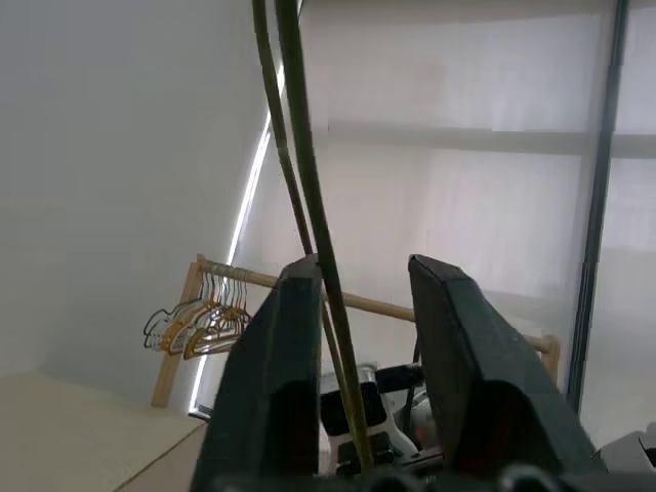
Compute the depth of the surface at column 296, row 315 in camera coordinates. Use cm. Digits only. 7.2
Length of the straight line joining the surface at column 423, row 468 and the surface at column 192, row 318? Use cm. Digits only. 70.5
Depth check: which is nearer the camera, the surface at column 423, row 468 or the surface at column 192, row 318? surface at column 423, row 468
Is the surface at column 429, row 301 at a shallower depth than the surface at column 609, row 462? yes
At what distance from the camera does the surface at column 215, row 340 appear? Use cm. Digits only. 85.0
